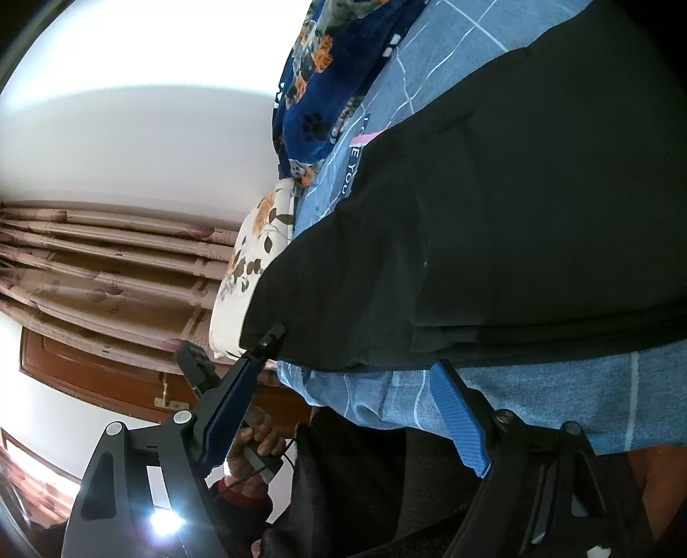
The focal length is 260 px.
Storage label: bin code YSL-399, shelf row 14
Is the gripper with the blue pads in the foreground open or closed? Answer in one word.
Open

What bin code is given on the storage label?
YSL-399

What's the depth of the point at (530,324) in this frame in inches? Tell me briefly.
Looks like 3.6 in.

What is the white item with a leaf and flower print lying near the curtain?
It looks like a pillow.

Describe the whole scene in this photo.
The view is turned sideways and shows a bedroom, with a large piece of black cloth laid on a bed with a blue patterned sheet. A person in dark clothes is beside the bed, with a hand on a black device. Curtains, a brown wooden door and a pale wall are in the background.

